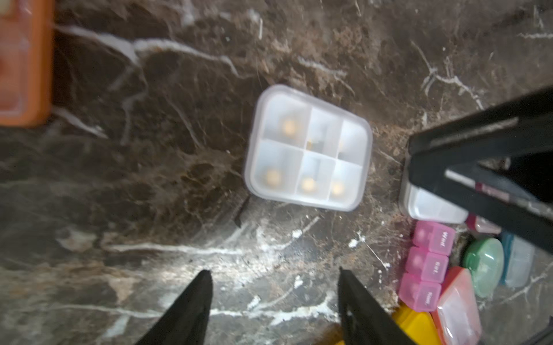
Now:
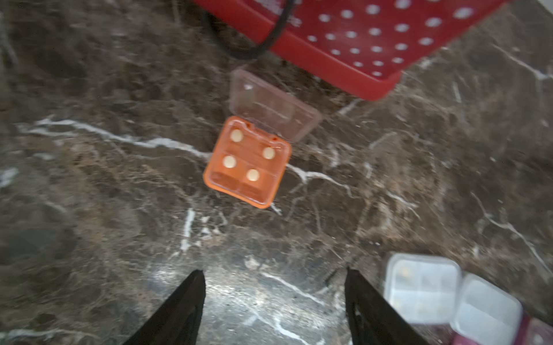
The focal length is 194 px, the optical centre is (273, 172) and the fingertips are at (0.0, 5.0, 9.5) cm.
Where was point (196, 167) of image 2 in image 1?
out of view
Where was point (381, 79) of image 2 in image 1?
out of view
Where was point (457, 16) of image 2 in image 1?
out of view
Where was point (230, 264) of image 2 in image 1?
[26, 258]
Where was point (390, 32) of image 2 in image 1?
out of view
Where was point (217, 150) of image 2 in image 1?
out of view
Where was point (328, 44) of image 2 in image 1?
out of view
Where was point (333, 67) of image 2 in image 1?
out of view
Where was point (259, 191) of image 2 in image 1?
[8, 93]
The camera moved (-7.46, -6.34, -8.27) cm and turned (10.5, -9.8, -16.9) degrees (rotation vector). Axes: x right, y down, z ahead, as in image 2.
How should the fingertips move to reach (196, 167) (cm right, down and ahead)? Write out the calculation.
In image 1: out of view, so can't triangulate
Estimated depth ≈ 19.1 cm
Right of the camera = (x - centre x) · depth / focal length = (196 - 273) · 19.1 / 194 = -7.6 cm
Down from the camera = (y - centre y) · depth / focal length = (167 - 172) · 19.1 / 194 = -0.5 cm
From the fingertips = (right, down, depth) - fingertips = (-7.6, -0.5, 19.1) - (0.0, 5.0, 9.5) = (-7.6, -5.5, 9.6) cm
Between the fingers? no
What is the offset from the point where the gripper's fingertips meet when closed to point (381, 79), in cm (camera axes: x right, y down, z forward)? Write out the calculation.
In image 1: out of view, so can't triangulate
Estimated depth ≈ 18.9 cm
Right of the camera ≈ 10.5 cm
Down from the camera ≈ -8.5 cm
From the fingertips = (right, down, depth) - fingertips = (10.5, -8.5, 18.9) - (0.0, 5.0, 9.5) = (10.5, -13.5, 9.4) cm
Between the fingers? no
